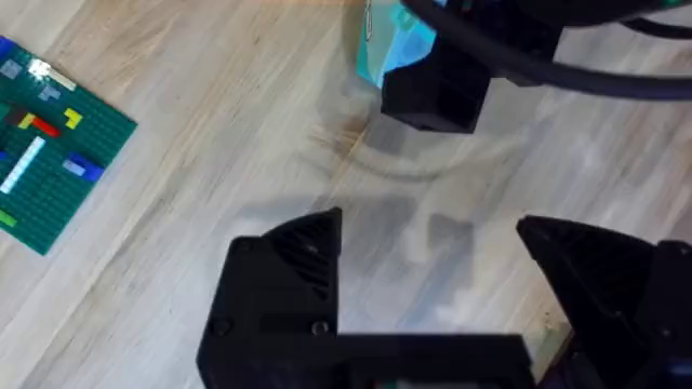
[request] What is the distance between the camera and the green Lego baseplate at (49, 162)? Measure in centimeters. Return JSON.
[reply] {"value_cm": 39.6}
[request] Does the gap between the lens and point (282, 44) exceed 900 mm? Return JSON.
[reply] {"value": false}
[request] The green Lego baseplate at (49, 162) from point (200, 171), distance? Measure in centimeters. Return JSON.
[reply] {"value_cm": 15.1}
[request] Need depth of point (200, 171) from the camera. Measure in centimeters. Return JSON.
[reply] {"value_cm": 40.2}
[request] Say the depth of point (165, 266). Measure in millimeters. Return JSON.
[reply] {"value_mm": 393}
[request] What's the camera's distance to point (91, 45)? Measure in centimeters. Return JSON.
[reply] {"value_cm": 41.3}
